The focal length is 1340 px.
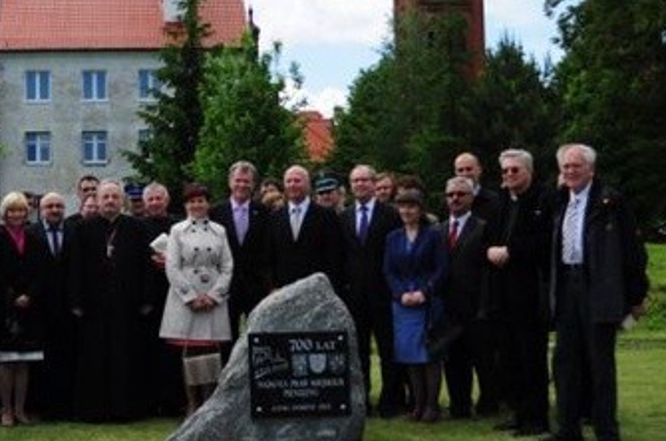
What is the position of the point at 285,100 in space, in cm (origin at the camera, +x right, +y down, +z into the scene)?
(-148, -372, 4132)

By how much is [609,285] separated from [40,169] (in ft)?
167

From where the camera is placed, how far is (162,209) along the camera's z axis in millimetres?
12176

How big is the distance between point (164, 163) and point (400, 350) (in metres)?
31.8

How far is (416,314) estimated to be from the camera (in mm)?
11335

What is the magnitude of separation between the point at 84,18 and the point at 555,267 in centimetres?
5172

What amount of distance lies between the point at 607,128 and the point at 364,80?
23.3 m

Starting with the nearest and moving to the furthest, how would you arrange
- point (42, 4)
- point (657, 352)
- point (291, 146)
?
point (657, 352) < point (291, 146) < point (42, 4)

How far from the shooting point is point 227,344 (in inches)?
452

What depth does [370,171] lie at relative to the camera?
1220cm

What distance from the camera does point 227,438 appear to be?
31.4 feet

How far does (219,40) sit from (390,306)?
150ft

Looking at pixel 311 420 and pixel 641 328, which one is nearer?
pixel 311 420

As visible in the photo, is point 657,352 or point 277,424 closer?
point 277,424

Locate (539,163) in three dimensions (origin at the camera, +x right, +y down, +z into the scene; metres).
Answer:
(7.14, -1.98, 47.41)

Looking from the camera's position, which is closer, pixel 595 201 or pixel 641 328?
pixel 595 201

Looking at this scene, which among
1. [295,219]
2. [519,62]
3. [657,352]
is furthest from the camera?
[519,62]

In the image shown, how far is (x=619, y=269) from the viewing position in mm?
9942

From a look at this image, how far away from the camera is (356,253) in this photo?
12.0m

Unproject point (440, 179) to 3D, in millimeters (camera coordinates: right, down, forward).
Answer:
(3846, -1482, 48932)

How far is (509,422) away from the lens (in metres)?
11.1

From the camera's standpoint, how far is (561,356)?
10228 millimetres

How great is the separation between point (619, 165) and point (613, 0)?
704cm
